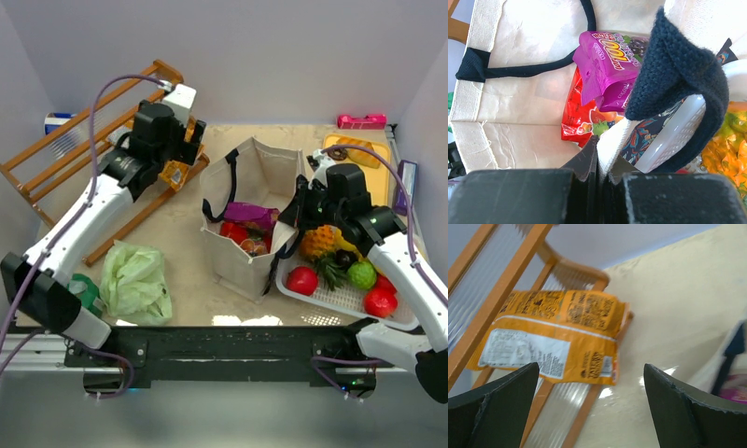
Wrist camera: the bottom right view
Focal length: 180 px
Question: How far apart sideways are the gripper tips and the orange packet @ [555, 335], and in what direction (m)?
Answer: Estimate: 0.065 m left.

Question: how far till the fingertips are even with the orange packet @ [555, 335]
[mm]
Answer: 123 mm.

